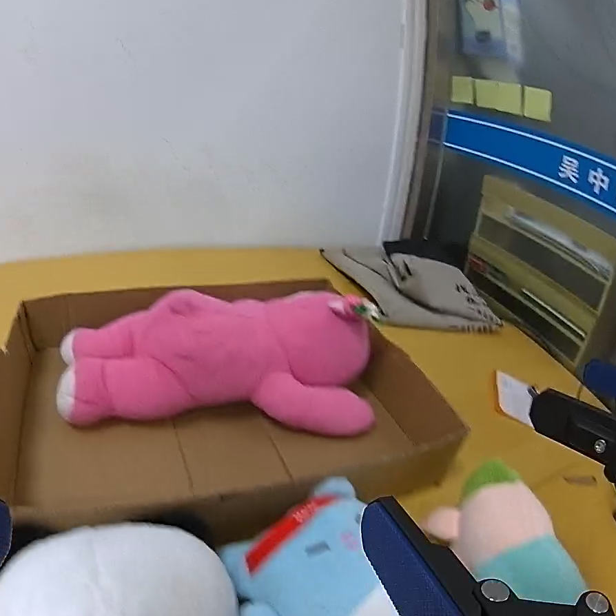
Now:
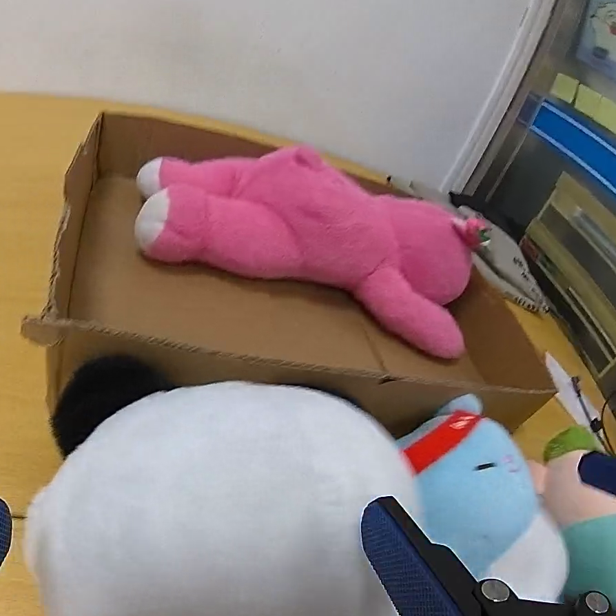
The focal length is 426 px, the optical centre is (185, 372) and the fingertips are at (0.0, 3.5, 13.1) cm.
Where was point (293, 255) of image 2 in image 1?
[181, 394]
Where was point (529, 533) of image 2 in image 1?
[371, 600]
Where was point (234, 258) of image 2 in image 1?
[135, 410]
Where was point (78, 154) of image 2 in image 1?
[1, 352]
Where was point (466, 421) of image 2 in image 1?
[307, 510]
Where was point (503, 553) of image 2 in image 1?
out of view
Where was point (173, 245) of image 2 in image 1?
[84, 414]
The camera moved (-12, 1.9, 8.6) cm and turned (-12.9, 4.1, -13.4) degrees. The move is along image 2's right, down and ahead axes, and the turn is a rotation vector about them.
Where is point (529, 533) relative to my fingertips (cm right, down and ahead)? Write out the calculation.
In image 1: (371, 600)
Lens distortion: too large to triangulate
Estimated depth ≈ 16.6 cm
Right of the camera ≈ 19.2 cm
Down from the camera ≈ 9.0 cm
Offset = (right, down, depth) - fingertips = (19.2, 9.0, 16.6) - (0.0, 3.5, 13.1) = (19.2, 5.5, 3.5) cm
Between the fingers? no
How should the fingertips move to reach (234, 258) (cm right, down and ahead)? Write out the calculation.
In image 1: (135, 410)
Lens distortion: small
Corrected for the turn = (135, 410) rotated by (12.9, -4.1, 13.4) degrees = (107, 298)
Parallax in x = 107 - 234 = -127 px
Pixels from centre = 107 - 185 = -78 px
Depth = (focal length × move right - pixels from centre × move ahead) / parallax = (426 × (-12) - (-78) × 8.6) / (-127) = (-5112 - (-670.8)) / (-127) = -4441.2 / (-127) = 35.0 cm
Right of the camera ≈ 4.2 cm
Down from the camera ≈ -9.6 cm
Offset = (right, down, depth) - fingertips = (4.2, -9.6, 35.0) - (0.0, 3.5, 13.1) = (4.2, -13.1, 21.9) cm
Between the fingers? no
